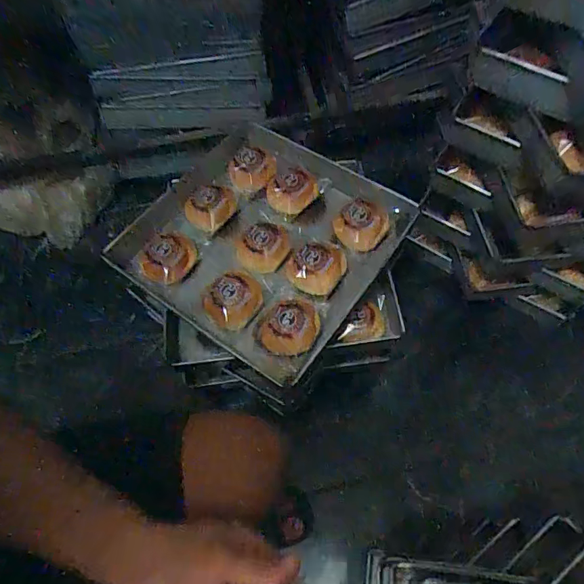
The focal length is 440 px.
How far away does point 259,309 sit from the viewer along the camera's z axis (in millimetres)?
751

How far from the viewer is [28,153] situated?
1.156 meters

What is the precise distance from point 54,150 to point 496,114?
103.7 cm

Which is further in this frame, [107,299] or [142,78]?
[142,78]

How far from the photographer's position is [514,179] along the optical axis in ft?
2.627

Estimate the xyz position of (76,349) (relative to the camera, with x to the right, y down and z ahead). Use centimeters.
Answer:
(-41.7, 11.1, 86.0)

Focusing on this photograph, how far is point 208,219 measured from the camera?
0.869 m

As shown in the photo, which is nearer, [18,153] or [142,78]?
[142,78]

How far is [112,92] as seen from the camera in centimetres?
107.8

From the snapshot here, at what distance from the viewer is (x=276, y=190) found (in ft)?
2.874

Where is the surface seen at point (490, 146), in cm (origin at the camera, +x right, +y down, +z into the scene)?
(34.4, -25.2, 76.9)

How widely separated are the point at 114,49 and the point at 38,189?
39.2cm

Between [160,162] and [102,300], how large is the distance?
0.427 meters

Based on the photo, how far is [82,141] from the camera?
3.644 ft

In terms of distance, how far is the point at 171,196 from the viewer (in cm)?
92.3

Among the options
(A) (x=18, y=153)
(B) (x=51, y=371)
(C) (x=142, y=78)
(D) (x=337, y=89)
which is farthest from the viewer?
(A) (x=18, y=153)

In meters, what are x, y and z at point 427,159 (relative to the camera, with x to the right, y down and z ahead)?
(0.263, -0.257, 0.859)

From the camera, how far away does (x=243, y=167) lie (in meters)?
0.896

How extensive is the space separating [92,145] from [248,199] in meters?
0.502

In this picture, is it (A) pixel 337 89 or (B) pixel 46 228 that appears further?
(B) pixel 46 228

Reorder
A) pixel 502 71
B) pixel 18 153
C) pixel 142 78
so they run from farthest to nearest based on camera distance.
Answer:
pixel 18 153
pixel 142 78
pixel 502 71

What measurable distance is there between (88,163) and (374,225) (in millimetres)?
772

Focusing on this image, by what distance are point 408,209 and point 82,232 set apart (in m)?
0.818
